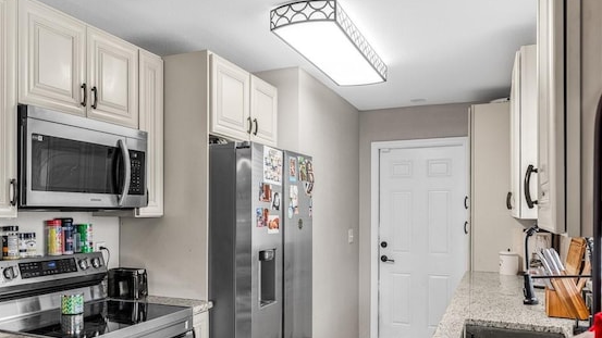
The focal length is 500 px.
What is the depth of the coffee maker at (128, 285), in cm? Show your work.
Edges: (107, 283), (148, 283)
Actual size: about 21.9 cm
Apparent size = 148 - 107 = 41 px
Distance from the camera = focal length * actual size / apparent size = 500 * 21.9 / 41 = 267.1 cm
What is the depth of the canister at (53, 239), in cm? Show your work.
Edges: (53, 219), (53, 255)
Actual size: about 18.3 cm
Apparent size = 255 - 219 = 36 px
Distance from the camera = focal length * actual size / apparent size = 500 * 18.3 / 36 = 254.2 cm
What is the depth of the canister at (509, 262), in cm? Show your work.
Edges: (508, 251), (508, 275)
Actual size: about 18.1 cm
Apparent size = 275 - 251 = 24 px
Distance from the camera = focal length * actual size / apparent size = 500 * 18.1 / 24 = 377.1 cm
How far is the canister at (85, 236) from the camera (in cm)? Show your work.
Edges: (83, 223), (84, 253)
Actual size: about 16.0 cm
Apparent size = sqrt((84 - 83)^2 + (253 - 223)^2) = 30 px
Distance from the camera = focal length * actual size / apparent size = 500 * 16.0 / 30 = 266.7 cm
